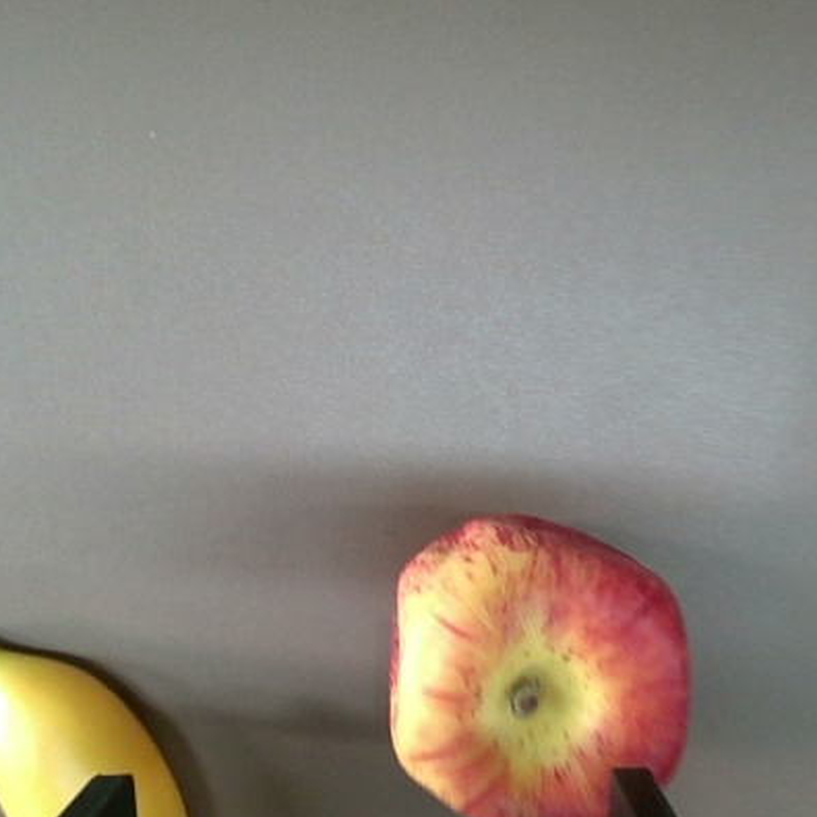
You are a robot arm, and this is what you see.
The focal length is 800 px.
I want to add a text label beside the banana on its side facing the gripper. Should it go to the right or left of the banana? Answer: Right
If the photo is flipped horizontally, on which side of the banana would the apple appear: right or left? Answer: Left
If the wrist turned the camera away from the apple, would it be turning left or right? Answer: Left
